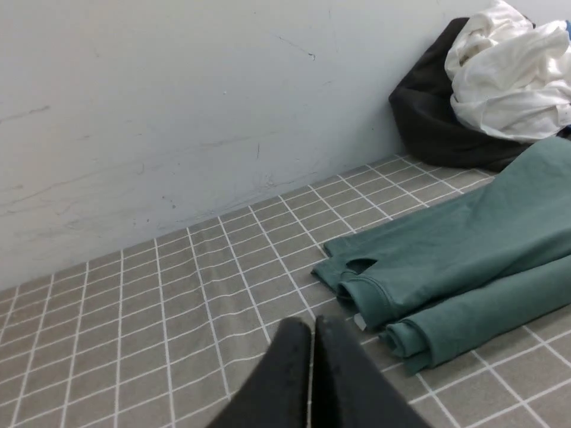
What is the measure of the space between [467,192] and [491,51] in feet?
0.637

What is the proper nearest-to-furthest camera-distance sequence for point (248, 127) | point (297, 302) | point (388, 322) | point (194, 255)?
1. point (388, 322)
2. point (297, 302)
3. point (194, 255)
4. point (248, 127)

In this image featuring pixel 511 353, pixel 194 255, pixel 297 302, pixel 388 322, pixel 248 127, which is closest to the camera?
pixel 511 353

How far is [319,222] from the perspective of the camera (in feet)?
2.356

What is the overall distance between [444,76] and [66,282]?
619 millimetres

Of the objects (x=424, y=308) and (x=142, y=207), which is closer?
(x=424, y=308)

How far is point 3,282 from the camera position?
78.2 centimetres

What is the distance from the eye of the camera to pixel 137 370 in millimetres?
523

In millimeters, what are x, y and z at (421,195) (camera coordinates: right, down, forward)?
(180, -24, 708)

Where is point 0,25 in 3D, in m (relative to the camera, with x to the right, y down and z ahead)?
(-0.338, -0.224, 0.654)

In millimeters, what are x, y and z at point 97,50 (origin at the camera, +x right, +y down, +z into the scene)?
(-240, -209, 699)

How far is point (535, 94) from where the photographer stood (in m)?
0.669

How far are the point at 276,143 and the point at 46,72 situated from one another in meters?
0.321

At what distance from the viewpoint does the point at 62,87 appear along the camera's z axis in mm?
706

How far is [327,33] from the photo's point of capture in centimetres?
77.4

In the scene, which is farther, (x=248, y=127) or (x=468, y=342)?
(x=248, y=127)

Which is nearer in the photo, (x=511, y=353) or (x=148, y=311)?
(x=511, y=353)

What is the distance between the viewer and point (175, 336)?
1.839 feet

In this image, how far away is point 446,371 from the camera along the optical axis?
1.359 ft

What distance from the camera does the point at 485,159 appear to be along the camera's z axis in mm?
709

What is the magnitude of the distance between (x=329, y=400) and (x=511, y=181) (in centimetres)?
53.3

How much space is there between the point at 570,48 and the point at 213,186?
0.524 m

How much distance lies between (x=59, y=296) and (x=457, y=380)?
1.721 ft
